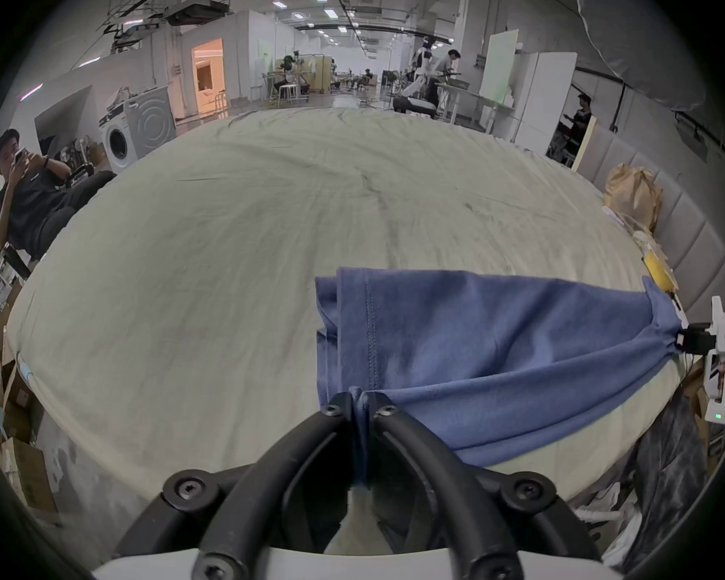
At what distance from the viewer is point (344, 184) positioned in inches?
11.12

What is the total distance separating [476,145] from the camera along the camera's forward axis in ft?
1.86

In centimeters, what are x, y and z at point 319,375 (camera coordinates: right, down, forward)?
(-2.5, 5.1, 12.9)

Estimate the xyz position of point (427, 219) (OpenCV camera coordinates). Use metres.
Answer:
(0.073, -0.078, 0.246)

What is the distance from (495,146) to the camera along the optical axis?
63.0 cm

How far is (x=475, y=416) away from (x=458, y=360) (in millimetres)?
36

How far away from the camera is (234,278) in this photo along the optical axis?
171 mm

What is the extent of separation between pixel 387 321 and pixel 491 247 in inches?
6.70

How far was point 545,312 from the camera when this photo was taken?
0.15m

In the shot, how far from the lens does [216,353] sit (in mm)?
130

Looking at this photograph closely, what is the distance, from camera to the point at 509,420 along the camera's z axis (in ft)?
0.35

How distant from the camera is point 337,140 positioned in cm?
41.5

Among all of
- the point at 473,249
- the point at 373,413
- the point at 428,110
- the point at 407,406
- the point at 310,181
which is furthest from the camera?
the point at 428,110

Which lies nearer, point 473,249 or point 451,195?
point 473,249

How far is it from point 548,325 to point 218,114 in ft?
20.61

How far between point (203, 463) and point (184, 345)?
0.268ft

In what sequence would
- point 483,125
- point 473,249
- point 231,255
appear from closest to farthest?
point 231,255 < point 473,249 < point 483,125

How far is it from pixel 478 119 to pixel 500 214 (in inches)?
217.82

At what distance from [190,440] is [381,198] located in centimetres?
29.0

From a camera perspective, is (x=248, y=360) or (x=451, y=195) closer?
(x=248, y=360)

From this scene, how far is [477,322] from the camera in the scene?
146 mm

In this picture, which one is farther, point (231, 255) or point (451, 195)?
point (451, 195)

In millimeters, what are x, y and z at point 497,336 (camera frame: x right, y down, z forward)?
(92, 31, 141)
